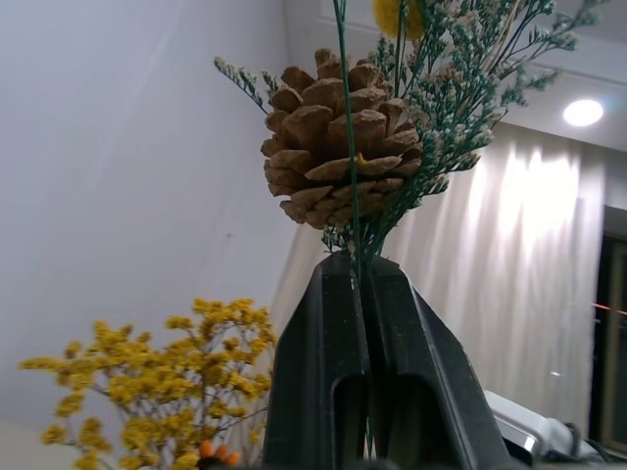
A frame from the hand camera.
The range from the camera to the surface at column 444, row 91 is 10.1cm.
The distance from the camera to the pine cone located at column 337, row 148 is 9.2cm.
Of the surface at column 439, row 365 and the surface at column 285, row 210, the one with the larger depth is the surface at column 285, row 210.
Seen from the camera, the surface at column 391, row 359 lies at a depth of 6.3cm.
